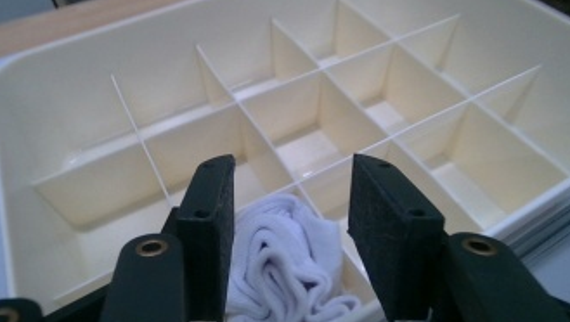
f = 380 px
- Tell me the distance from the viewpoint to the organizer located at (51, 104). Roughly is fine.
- 21 cm
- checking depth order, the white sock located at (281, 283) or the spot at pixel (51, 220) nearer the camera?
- The white sock located at (281, 283)
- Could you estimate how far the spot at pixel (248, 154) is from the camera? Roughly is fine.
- 24 cm
